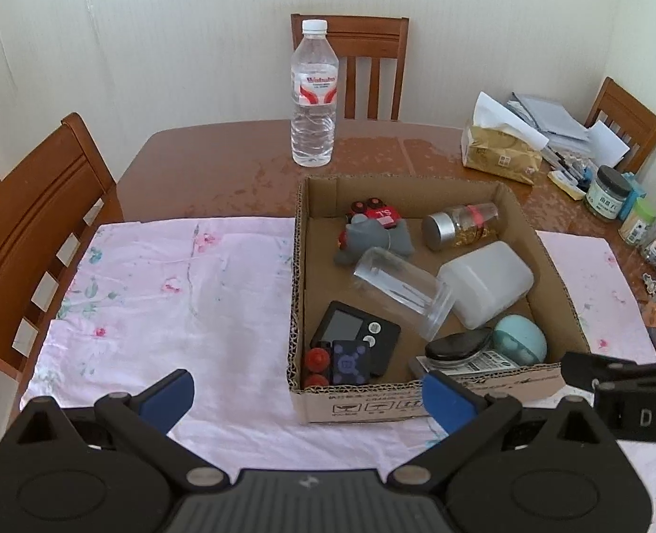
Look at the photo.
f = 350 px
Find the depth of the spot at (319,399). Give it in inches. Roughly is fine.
It's 9 inches away.

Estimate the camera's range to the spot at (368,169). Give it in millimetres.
Around 519 millimetres.

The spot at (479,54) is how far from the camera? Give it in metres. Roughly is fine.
I'd say 1.06 metres.

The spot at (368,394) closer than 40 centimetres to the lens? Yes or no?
yes

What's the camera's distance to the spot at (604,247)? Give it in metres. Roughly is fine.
The camera is 0.43 metres from the spot at (604,247).

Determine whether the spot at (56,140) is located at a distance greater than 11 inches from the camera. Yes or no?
yes

